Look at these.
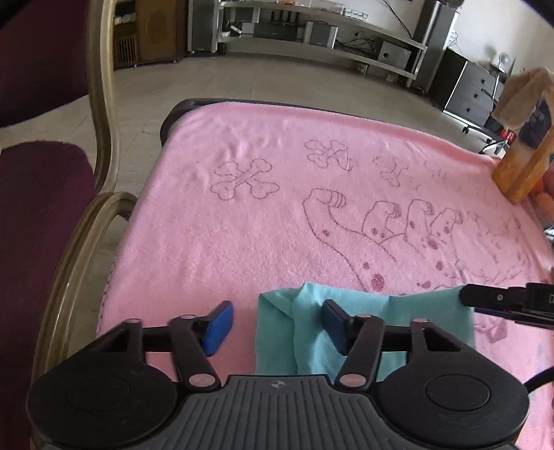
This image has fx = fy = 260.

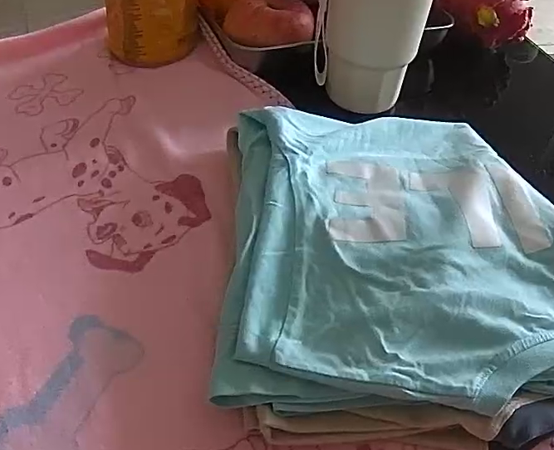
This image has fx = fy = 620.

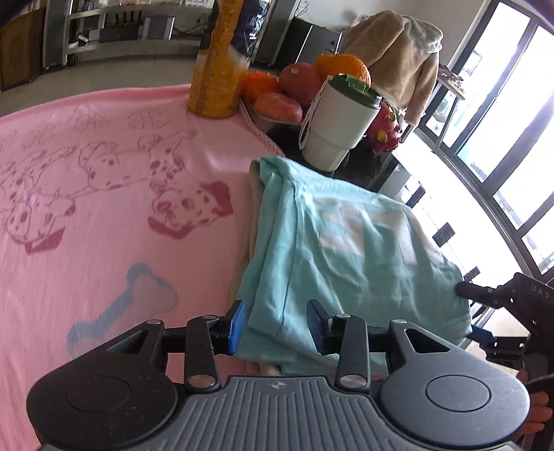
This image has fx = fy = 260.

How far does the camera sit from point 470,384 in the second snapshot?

About 31.1 centimeters

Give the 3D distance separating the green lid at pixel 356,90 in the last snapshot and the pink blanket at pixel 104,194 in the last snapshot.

About 34.2 centimeters

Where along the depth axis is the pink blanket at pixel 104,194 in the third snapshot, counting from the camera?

About 23.6 centimeters

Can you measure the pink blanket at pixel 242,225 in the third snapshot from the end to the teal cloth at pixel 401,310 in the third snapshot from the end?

About 14.4 centimeters

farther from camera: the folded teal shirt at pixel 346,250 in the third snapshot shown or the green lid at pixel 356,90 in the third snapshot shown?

The green lid

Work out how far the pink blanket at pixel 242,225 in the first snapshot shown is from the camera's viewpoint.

About 21.7 centimeters

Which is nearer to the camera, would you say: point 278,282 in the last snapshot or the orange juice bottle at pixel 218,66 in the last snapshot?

Point 278,282 in the last snapshot

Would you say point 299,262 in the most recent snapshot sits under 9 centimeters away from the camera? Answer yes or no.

No

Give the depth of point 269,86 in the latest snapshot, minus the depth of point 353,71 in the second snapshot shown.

-12.5 centimeters

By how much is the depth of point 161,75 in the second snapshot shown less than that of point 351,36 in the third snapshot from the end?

98.4 centimeters

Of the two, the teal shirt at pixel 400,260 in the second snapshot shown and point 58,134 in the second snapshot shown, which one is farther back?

Point 58,134 in the second snapshot shown

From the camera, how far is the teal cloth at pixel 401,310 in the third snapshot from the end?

About 16.6 centimeters

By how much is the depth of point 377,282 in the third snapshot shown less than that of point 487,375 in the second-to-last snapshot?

10.2 centimeters

